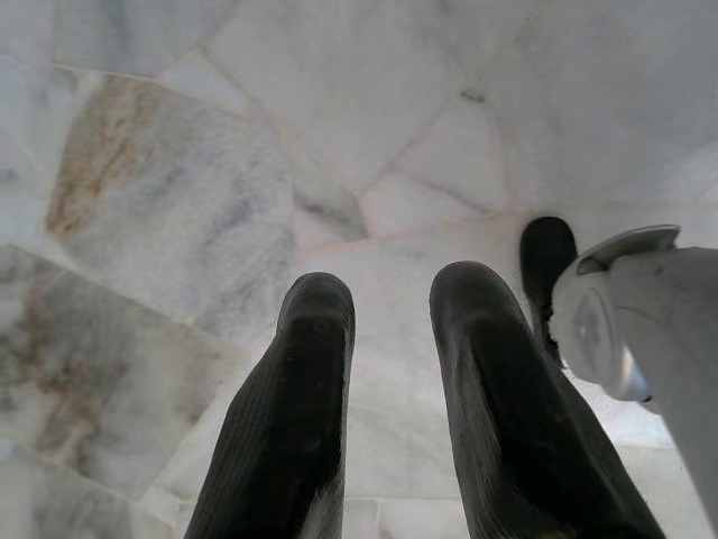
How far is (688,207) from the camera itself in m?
0.576

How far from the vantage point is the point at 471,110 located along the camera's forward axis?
603 mm

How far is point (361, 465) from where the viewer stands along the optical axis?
694 millimetres

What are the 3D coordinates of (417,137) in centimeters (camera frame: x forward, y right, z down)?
(61.9, 7.3, -18.3)

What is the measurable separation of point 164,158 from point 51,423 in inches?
19.87

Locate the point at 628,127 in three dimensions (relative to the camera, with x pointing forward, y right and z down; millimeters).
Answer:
(576, 339, -185)

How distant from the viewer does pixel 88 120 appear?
70.1 centimetres

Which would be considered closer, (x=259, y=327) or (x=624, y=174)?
(x=624, y=174)

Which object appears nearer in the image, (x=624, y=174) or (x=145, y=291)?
(x=624, y=174)

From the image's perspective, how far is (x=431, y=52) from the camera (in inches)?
23.81

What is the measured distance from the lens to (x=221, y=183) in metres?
0.676

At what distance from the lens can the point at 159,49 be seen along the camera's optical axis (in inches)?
26.37

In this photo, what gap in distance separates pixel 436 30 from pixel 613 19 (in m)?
0.219

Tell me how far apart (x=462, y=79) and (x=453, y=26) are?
0.070 meters

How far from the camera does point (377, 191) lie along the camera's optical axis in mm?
638

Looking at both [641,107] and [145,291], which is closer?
[641,107]

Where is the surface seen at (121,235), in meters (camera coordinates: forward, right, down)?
(0.713, -0.385, -0.057)

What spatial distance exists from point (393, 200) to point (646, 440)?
0.483m

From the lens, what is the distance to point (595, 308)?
0.270 m

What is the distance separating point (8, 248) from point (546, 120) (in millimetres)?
862

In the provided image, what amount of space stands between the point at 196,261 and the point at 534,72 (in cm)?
55.0
